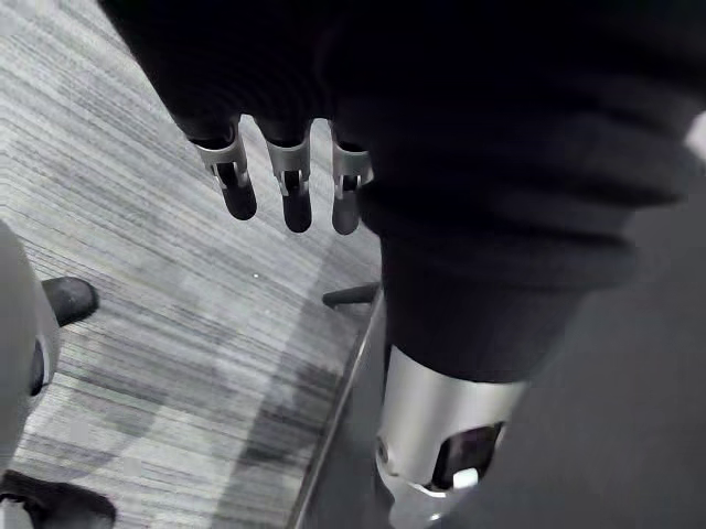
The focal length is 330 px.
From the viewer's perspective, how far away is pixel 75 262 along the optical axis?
18.89 inches

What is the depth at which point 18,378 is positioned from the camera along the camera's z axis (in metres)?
0.179

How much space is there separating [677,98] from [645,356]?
0.203 metres

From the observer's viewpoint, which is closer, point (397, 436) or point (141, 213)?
point (397, 436)

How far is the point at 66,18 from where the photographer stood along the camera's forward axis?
1.604ft

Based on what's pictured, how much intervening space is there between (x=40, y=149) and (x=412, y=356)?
25.25 inches

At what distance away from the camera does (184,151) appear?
56.0 cm

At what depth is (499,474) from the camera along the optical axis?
9.13 inches

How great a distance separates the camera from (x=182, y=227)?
55.1 centimetres

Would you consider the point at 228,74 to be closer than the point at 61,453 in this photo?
Yes

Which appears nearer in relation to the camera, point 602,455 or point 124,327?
point 602,455

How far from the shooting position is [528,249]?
44 mm

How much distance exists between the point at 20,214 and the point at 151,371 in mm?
278

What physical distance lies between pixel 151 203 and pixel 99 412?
0.316m

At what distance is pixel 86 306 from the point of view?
1.544 ft

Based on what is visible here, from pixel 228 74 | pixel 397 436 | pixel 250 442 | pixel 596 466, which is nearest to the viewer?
pixel 228 74

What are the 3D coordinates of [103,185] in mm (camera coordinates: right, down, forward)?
(-383, -135, 503)

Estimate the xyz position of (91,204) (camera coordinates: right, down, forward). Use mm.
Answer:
(-394, -105, 494)

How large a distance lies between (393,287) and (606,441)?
0.210m

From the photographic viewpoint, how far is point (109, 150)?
51.0 centimetres

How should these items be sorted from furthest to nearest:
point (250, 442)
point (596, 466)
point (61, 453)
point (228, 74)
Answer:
point (250, 442) > point (61, 453) > point (596, 466) > point (228, 74)

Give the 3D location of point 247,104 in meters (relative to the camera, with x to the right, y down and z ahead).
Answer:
(-0.024, -0.037, 0.073)

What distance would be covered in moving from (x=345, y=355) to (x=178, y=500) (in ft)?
1.159
